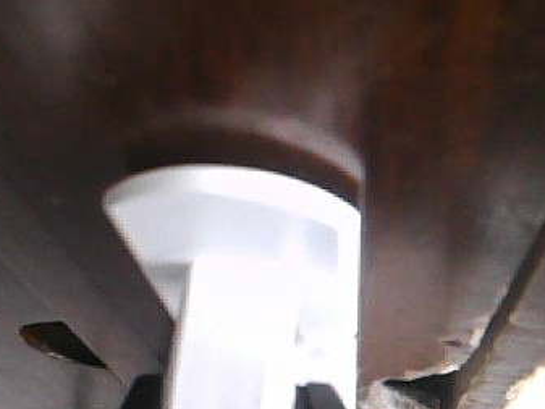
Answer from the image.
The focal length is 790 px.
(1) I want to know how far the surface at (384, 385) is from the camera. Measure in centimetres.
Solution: Looks like 19.6 centimetres.
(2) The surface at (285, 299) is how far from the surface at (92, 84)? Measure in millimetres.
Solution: It's about 37 millimetres.
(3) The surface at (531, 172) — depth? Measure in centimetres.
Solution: The camera is 9.1 centimetres from the surface at (531, 172).
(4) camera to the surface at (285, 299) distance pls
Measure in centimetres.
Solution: Around 10.3 centimetres.
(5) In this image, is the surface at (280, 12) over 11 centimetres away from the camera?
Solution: no
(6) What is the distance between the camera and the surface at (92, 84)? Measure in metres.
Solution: Looks like 0.088 metres.
